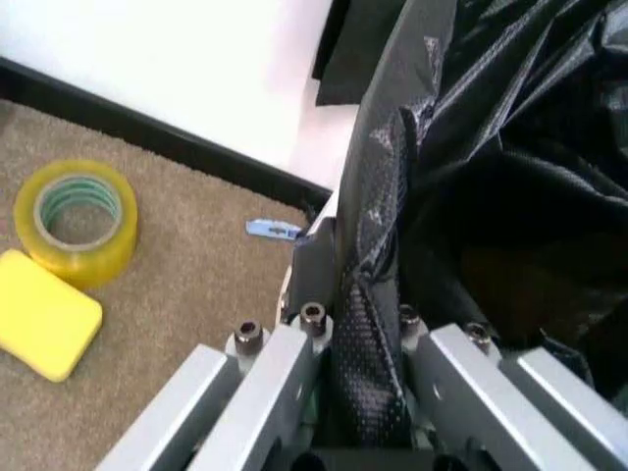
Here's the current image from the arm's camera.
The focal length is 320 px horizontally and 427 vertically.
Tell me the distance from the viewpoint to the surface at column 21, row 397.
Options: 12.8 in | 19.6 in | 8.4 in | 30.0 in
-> 12.8 in
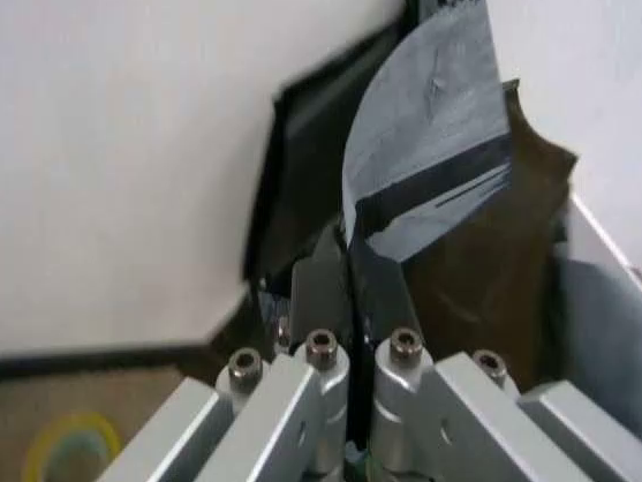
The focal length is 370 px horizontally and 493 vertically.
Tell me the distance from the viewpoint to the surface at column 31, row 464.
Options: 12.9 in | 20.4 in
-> 20.4 in
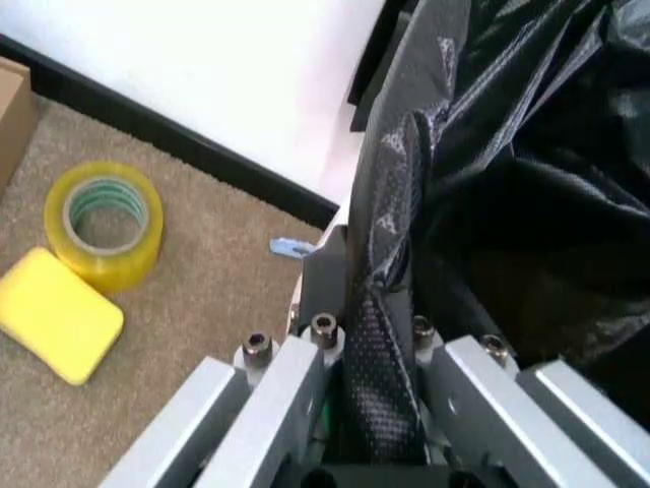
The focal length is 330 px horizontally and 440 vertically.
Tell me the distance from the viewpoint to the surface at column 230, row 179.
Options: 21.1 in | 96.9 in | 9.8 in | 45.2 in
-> 21.1 in
